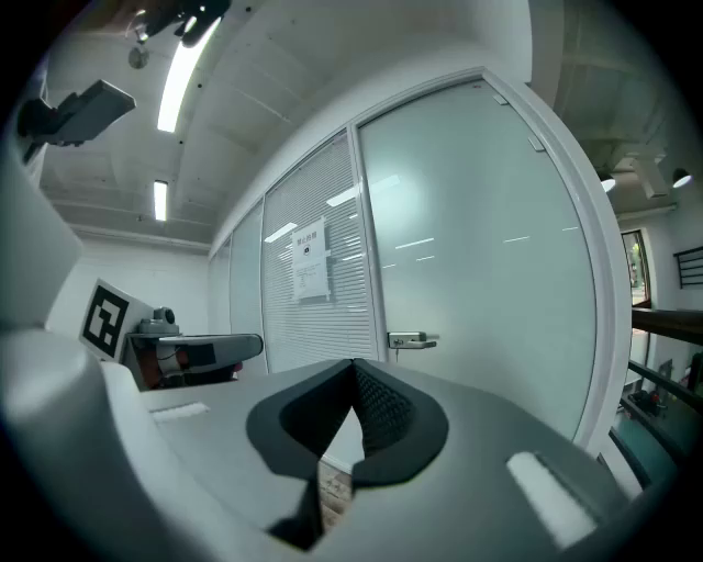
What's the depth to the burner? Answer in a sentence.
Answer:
I'd need a view that shows the burner, and this one doesn't.
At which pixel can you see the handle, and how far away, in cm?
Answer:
[410, 344], 65.1 cm
